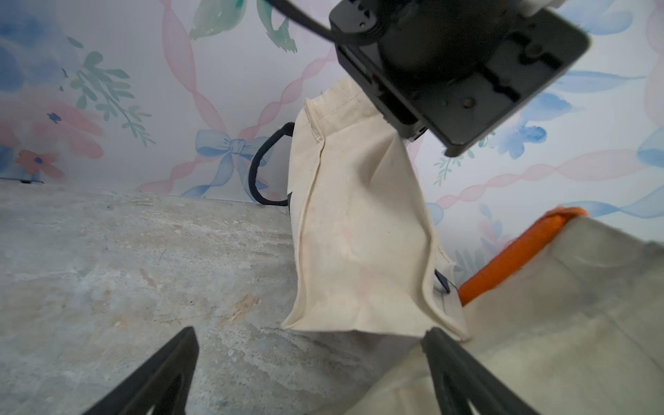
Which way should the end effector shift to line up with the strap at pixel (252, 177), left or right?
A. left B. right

A. left

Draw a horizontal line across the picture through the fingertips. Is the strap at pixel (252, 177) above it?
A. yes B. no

A. yes

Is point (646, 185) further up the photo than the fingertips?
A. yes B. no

A. yes

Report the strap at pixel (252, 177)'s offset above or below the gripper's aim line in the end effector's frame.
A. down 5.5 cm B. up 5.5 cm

A. down 5.5 cm

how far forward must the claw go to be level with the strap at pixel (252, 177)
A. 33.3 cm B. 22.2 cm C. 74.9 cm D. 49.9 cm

A. 33.3 cm

